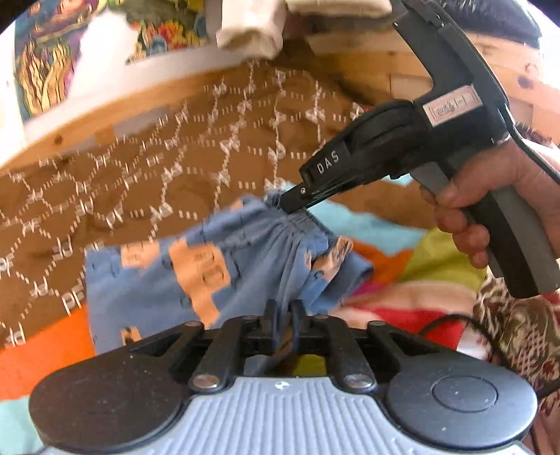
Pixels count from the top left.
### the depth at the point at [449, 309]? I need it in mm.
It's about 156 millimetres away.

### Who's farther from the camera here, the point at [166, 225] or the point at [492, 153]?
The point at [166, 225], I'd say.

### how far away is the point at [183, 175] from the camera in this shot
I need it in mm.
Maybe 329 millimetres.

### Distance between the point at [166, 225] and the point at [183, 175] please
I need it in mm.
81 millimetres

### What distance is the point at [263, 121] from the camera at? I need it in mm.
Somewhere near 413 millimetres.

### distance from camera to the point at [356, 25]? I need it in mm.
Roughly 449 millimetres.

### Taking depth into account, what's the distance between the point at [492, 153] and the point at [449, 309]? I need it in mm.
113 millimetres or so.

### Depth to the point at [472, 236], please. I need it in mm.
Somewhere near 119 millimetres.

